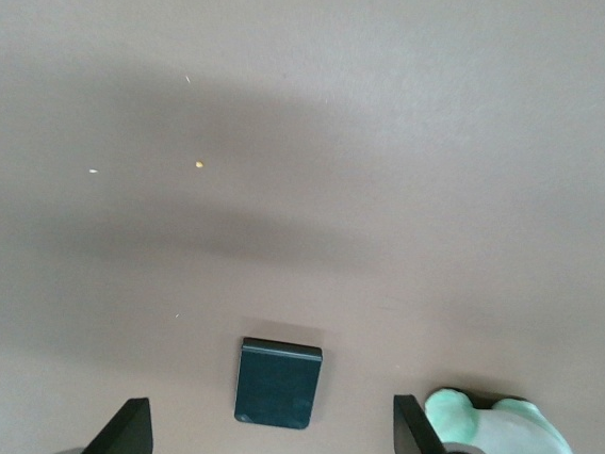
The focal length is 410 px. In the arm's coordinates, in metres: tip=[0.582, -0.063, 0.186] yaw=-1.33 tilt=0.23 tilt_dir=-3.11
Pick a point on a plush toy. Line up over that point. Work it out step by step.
Plush toy: pixel (516, 437)
Where the gripper would land: (294, 250)
Error right in the image ≈ 0.172 m
Error up in the image ≈ -0.130 m
Image right, in the arm's axes = (cos(yaw), sin(yaw)) = (cos(-1.33), sin(-1.33)) = (0.238, -0.971)
Image up, in the arm's axes = (-sin(yaw), cos(yaw)) = (0.971, 0.238)
Move = error right · image right + error up · image up = 0.172 · (0.238, -0.971) + (-0.130) · (0.971, 0.238) = (-0.085, -0.198) m
Target = tip + move = (0.582, -0.063) + (-0.085, -0.198) = (0.497, -0.261) m
Length of the move = √((-0.085)² + (-0.198)²) = 0.215 m
Lined up before moving (within 0.02 m)? 0.215 ≥ 0.02, so no
